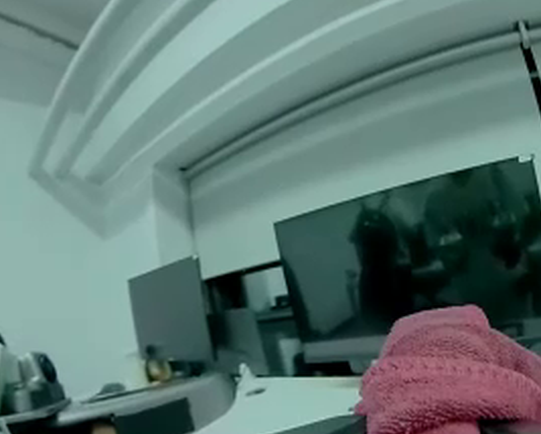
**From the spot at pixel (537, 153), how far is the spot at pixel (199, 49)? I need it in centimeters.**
Estimated: 131.9 centimeters.

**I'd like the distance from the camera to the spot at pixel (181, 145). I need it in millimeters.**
That's 1628 millimeters.

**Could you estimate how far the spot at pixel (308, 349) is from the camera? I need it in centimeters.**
72.8 centimeters, roughly.

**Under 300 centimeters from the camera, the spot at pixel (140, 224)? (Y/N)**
Y.

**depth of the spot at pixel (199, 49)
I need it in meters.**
About 1.293 meters from the camera.

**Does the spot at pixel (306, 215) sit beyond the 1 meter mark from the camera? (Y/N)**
N.

